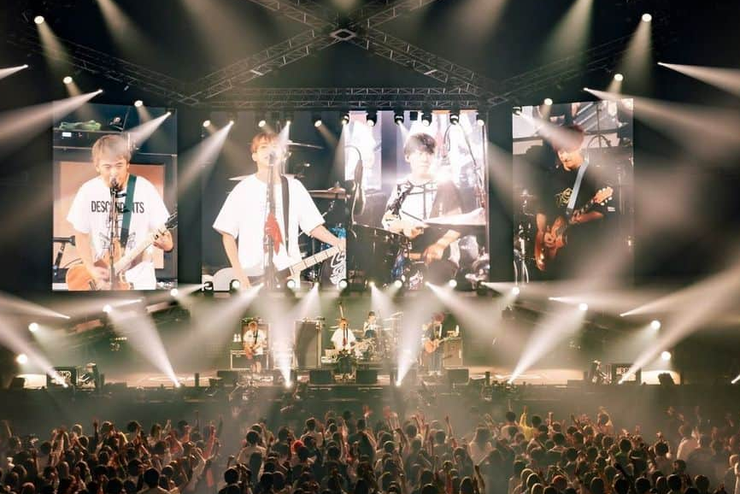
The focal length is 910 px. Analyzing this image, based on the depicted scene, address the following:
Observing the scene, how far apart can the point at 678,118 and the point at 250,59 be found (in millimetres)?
9609

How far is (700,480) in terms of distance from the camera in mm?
7929

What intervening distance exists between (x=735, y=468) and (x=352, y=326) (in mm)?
14100

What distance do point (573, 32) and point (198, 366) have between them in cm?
1172

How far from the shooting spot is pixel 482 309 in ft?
73.0

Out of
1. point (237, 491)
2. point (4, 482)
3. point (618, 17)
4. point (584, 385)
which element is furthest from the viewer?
point (618, 17)

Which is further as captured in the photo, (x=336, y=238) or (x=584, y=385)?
(x=336, y=238)

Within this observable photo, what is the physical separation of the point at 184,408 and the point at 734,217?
12.1 m

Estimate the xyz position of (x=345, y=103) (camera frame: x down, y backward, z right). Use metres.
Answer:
(-3.34, -21.06, -0.57)

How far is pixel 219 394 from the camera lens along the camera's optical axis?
16359 millimetres

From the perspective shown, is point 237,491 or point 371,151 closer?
point 237,491

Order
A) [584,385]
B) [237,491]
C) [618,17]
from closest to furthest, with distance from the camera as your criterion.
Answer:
[237,491] → [584,385] → [618,17]

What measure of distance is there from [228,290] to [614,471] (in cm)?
1411

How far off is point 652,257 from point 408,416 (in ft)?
27.1

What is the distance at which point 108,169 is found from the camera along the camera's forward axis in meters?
20.8

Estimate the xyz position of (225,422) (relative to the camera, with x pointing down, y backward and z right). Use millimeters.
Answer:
(2956, -15236, -2439)

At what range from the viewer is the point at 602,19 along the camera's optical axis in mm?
20169

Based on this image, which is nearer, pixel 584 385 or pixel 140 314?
pixel 584 385

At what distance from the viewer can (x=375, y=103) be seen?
826 inches

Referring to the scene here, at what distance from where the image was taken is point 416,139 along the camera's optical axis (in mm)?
21808

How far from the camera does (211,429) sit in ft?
36.2

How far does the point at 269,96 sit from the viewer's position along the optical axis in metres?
20.7

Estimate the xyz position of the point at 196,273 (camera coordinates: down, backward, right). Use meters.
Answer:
(0.63, -21.95, -4.21)
